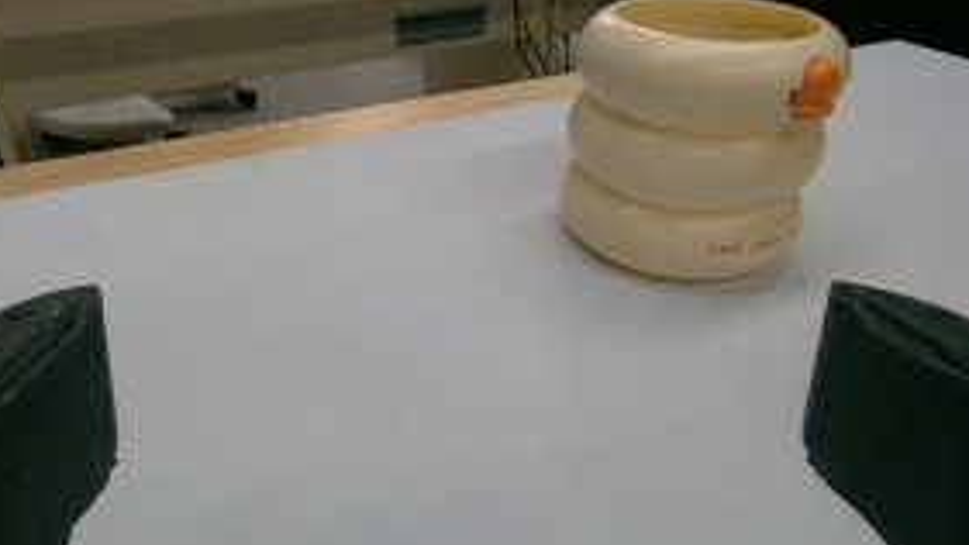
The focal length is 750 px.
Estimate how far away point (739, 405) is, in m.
0.25
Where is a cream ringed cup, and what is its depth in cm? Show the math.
Position in the image: (701, 146)
Endpoints: (572, 122), (822, 152)
Apparent size = sqrt((822 - 572)^2 + (152 - 122)^2) = 252 px
Real size ≈ 9.5 cm
Depth = focal length * real size / apparent size = 750 * 9.5 / 252 = 28.3 cm
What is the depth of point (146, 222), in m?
0.36
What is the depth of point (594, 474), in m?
0.23
